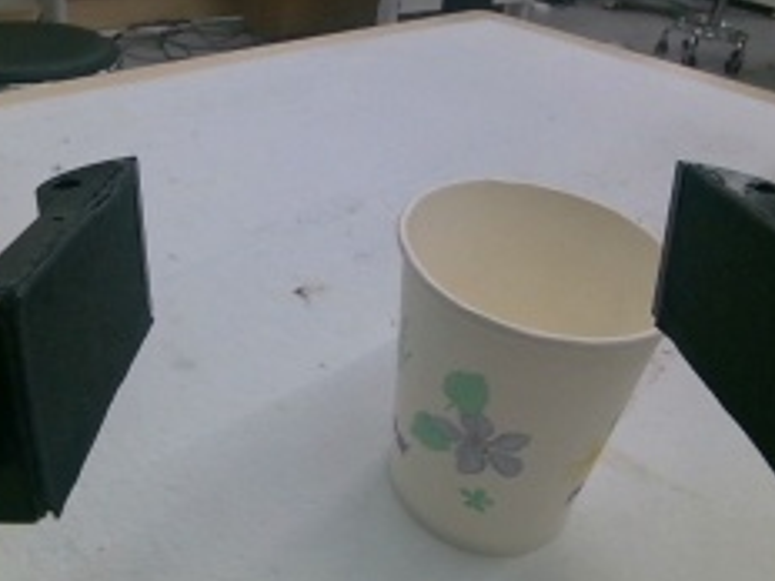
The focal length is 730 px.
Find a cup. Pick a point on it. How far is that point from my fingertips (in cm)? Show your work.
Where the fingertips would meet: at (399, 244), depth: about 11.4 cm
Cup: at (532, 338), depth: about 15.0 cm
Forward = object depth - fingertip depth = 15.0 - 11.4 = 3.6 cm
Right of the fingertips: about 3.1 cm
Down from the fingertips: about 2.2 cm
Total distance = sqrt(forward^2 + right^2 + down^2) = sqrt(3.6^2 + 3.1^2 + 2.2^2) = 5.2 cm
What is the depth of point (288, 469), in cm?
21.3
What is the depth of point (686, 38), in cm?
329.3
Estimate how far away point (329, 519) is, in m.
0.199
